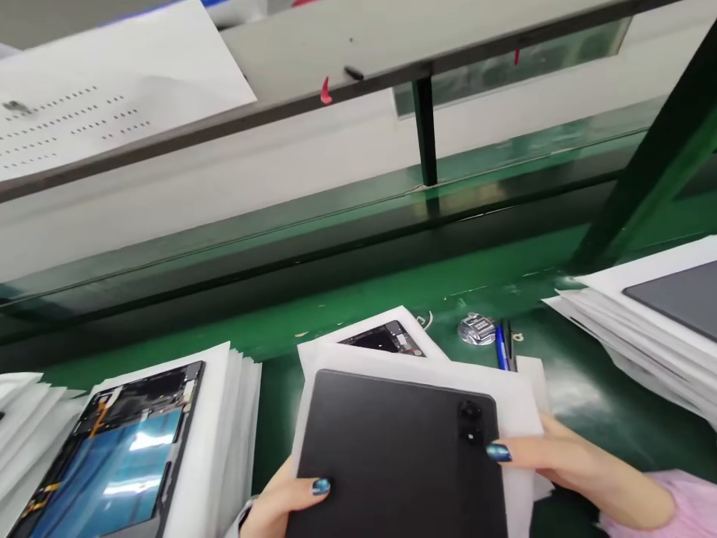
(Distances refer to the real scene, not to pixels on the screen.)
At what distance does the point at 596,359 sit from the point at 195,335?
2.470 ft

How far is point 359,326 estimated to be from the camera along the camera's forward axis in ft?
1.274

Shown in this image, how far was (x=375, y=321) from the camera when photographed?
1.275 feet

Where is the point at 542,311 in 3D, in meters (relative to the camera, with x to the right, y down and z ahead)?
(0.305, 0.092, 0.377)

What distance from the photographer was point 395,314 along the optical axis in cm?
39.2

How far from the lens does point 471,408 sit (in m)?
0.178

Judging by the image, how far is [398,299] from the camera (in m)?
0.469

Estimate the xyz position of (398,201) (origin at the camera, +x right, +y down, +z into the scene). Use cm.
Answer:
(15.0, -33.5, 85.5)

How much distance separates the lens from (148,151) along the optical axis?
0.490 meters

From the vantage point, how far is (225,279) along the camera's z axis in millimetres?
685

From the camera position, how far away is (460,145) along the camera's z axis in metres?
1.353

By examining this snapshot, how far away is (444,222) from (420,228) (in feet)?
0.234

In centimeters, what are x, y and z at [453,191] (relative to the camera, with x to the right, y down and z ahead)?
(39.4, -42.5, 94.4)

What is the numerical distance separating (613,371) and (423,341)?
24.6 centimetres

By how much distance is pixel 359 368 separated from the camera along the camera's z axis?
22.1 centimetres
